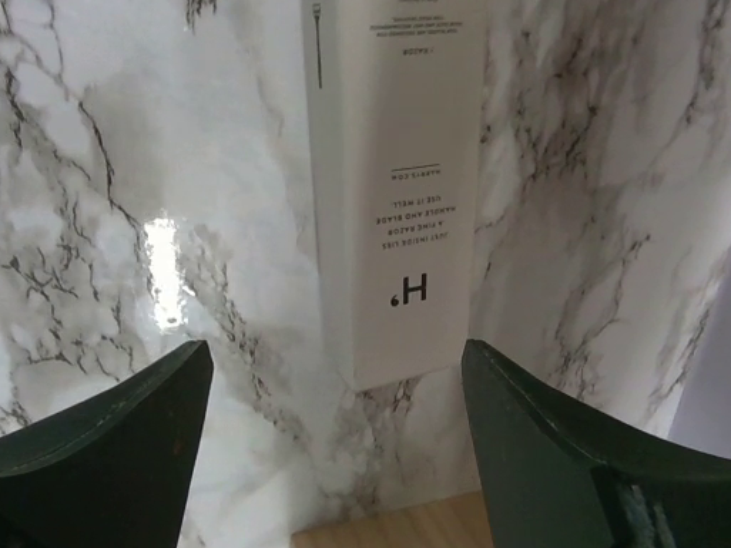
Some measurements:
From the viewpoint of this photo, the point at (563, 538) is 0.078 meters away.
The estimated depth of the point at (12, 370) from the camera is 0.213 meters.
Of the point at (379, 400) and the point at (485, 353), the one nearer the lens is the point at (485, 353).
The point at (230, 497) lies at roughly 0.279 meters from the camera.
